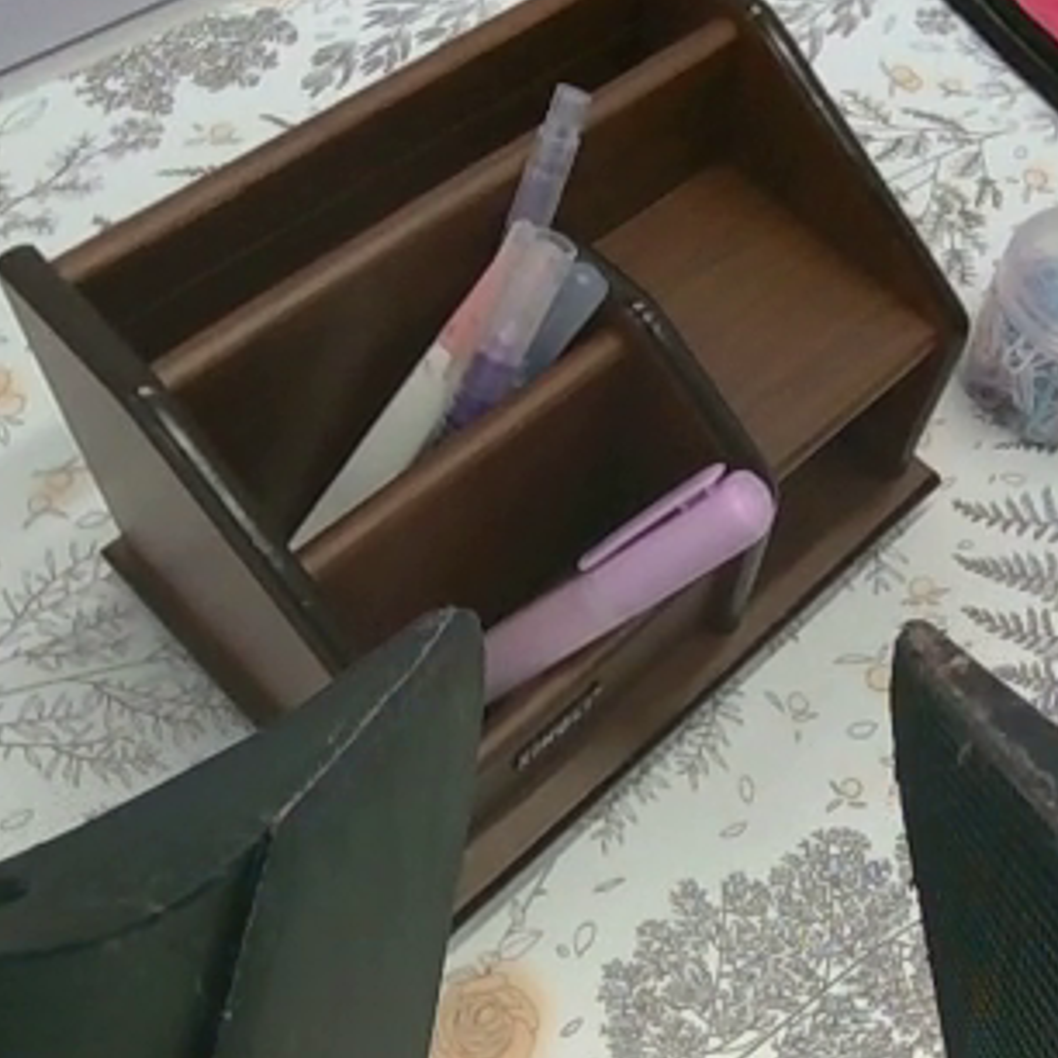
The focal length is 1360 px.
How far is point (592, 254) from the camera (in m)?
0.32
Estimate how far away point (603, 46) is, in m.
0.36
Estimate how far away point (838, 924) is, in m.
0.36
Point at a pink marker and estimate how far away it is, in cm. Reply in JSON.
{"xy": [703, 523], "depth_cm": 30.0}
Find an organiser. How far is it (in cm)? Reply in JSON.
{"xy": [226, 333], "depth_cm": 27.3}
